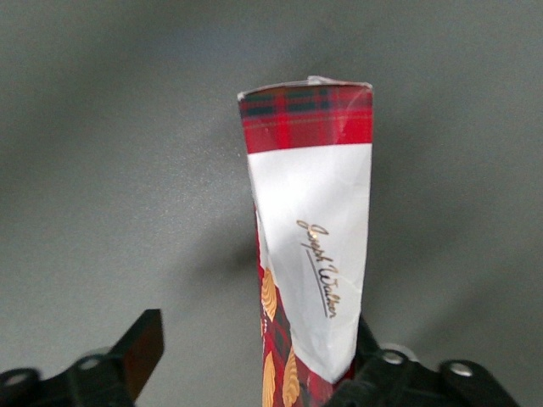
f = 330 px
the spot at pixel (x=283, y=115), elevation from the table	10.1 centimeters
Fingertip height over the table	5.0 centimeters
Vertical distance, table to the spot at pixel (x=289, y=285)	10.0 centimeters
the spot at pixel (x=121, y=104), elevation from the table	0.0 centimeters
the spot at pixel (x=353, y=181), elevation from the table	10.2 centimeters
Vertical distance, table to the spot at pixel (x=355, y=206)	10.2 centimeters
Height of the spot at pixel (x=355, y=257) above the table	10.3 centimeters
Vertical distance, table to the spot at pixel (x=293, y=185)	10.2 centimeters
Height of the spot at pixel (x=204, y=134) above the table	0.0 centimeters
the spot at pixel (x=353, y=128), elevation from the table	10.2 centimeters
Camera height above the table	20.1 centimeters
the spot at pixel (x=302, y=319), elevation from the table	10.3 centimeters
